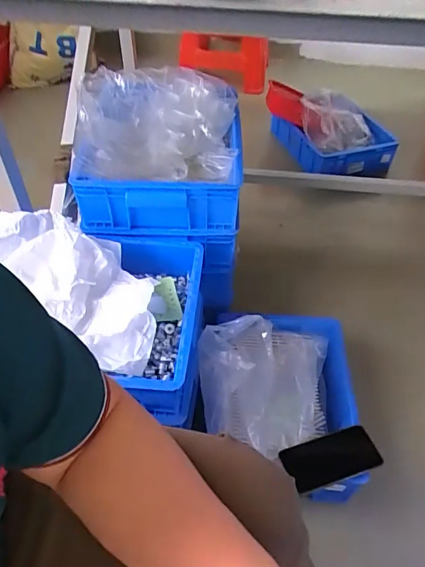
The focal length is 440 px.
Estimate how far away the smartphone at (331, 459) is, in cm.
73.0
